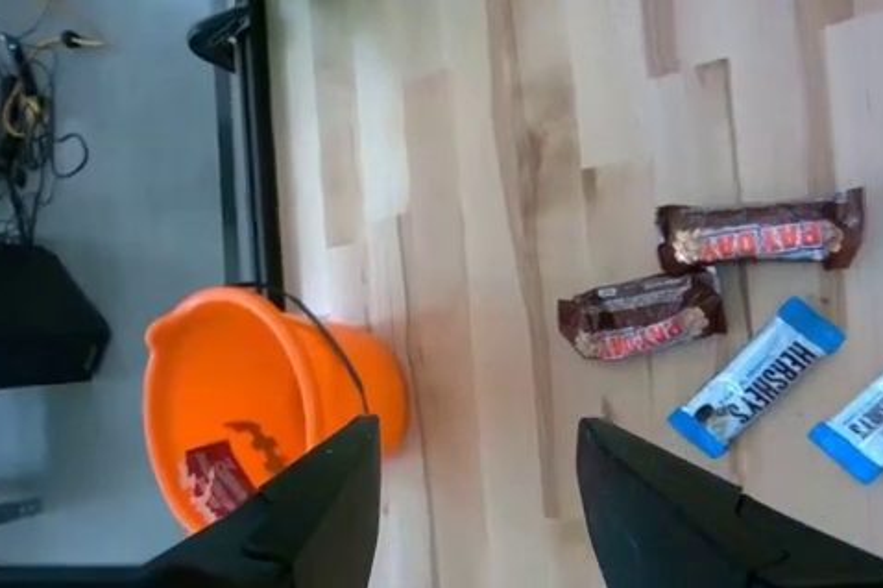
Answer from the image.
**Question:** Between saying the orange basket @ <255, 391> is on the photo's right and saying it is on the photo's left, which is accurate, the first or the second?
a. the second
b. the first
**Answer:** a

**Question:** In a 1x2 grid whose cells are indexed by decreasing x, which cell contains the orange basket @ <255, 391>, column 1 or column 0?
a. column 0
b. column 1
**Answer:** b

